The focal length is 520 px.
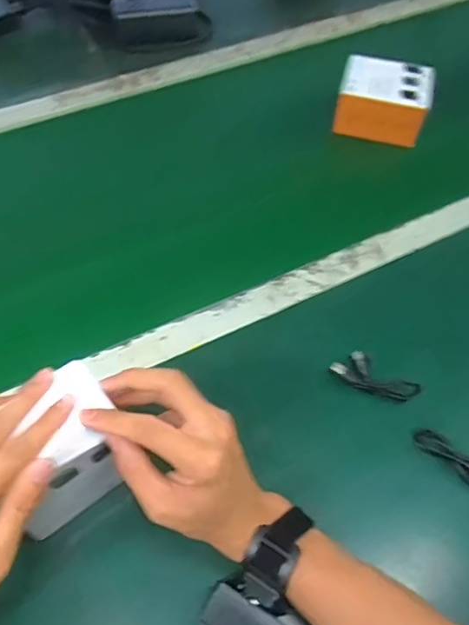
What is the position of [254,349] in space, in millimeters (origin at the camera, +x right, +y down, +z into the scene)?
(20, 38, 538)

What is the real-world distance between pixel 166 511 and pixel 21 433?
0.361 feet

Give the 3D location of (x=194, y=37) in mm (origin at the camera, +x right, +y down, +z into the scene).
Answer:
(-65, -442, 844)

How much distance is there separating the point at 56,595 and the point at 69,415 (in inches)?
6.38

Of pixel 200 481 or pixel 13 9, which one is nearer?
pixel 200 481

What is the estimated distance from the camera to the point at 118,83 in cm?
78.7

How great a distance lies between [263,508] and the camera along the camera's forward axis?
383 mm

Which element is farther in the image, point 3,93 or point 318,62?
point 318,62

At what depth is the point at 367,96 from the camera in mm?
703

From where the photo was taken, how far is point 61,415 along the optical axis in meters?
0.356

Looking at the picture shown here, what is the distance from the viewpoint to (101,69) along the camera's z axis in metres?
0.814

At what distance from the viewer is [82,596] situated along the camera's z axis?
0.408 m

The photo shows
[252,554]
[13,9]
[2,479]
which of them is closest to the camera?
[2,479]

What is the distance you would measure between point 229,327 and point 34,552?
0.894 ft

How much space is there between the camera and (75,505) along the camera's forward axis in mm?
433

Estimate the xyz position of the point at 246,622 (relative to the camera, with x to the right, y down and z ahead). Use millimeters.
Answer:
(8, 220, 368)

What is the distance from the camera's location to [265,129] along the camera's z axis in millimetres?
1047

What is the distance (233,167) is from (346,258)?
2.005 feet

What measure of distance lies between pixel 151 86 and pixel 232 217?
425mm

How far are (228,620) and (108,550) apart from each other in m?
0.114

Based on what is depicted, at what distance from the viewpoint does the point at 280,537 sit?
37.1 centimetres

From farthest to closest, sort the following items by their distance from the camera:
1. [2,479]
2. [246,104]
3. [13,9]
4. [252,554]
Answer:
[246,104] > [13,9] > [252,554] > [2,479]

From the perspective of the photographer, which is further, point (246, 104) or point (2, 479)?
point (246, 104)
